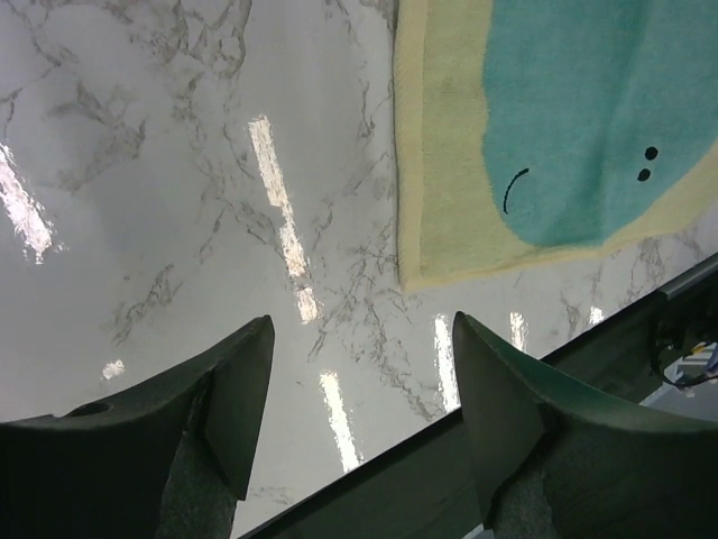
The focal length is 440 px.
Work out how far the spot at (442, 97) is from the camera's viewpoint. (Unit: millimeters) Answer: It's 224 millimeters away.
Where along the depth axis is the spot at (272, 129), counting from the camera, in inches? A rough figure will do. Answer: Maybe 7 inches.
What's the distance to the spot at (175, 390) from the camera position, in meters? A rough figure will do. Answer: The camera is 0.08 meters from the spot at (175, 390).
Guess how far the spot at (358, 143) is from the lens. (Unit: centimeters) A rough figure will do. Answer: Roughly 21 centimeters from the viewpoint.
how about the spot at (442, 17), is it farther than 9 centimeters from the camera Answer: Yes
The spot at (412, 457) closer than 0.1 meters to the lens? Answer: No
